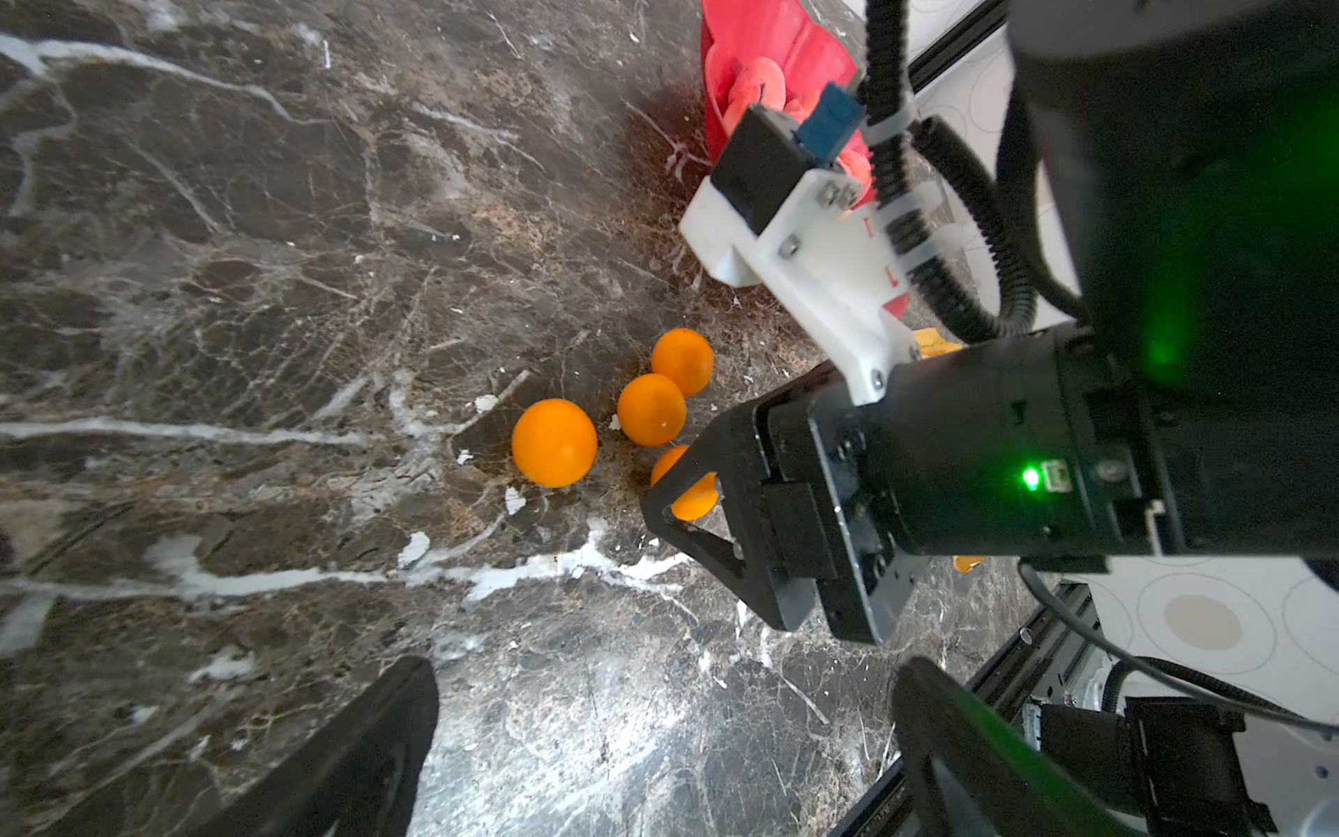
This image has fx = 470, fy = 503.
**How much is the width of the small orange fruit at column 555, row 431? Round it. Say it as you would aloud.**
Three centimetres.

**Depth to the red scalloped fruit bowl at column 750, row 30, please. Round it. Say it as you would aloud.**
Thirty-five centimetres.

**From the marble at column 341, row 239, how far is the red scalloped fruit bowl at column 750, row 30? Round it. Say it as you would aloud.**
Thirty-three centimetres.

